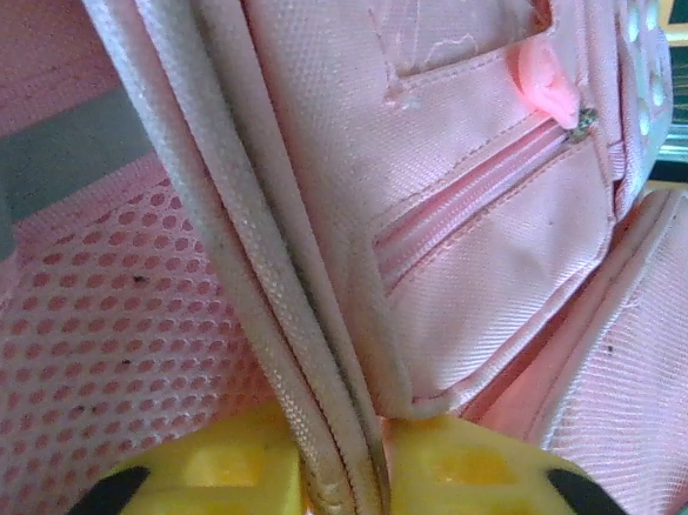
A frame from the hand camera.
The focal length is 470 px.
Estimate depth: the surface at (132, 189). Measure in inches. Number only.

3.0

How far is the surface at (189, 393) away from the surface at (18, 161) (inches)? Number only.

1.8

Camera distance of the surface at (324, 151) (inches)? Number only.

2.9

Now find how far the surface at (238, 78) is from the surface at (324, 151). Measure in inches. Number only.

0.7

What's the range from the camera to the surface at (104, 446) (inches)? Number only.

2.9

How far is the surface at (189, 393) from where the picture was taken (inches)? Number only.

3.3

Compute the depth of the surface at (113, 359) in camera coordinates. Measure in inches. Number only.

3.0

